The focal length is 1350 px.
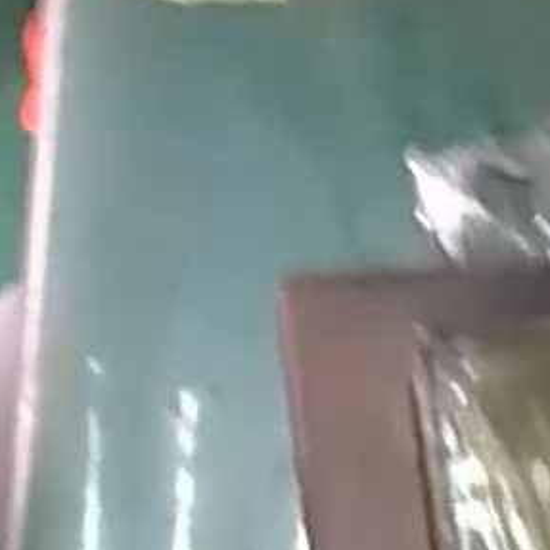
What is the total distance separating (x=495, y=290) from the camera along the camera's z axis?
41.3 cm

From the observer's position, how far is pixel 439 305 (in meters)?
0.407

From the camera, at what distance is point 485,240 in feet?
1.409

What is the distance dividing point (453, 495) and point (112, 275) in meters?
0.129

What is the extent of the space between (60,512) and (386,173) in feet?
0.494

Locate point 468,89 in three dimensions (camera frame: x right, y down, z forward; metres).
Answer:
(0.067, -0.064, 0.466)

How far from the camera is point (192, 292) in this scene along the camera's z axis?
42.2cm

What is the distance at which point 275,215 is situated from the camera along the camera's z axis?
43.7cm

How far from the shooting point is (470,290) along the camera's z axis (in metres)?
0.413

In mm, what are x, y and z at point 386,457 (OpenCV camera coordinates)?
(35, 57, 435)

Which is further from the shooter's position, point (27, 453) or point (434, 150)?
point (434, 150)

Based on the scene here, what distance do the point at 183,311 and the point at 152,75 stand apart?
0.095 metres

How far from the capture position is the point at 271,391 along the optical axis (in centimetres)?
41.0

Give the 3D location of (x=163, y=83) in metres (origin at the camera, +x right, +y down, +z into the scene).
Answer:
(-0.039, -0.066, 0.464)

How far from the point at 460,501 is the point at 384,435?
0.070m

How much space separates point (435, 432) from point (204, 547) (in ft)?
0.240

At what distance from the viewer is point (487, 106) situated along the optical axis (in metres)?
0.461

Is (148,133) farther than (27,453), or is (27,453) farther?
(148,133)

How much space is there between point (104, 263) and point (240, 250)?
0.143 ft

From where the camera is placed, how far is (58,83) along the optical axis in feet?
1.553
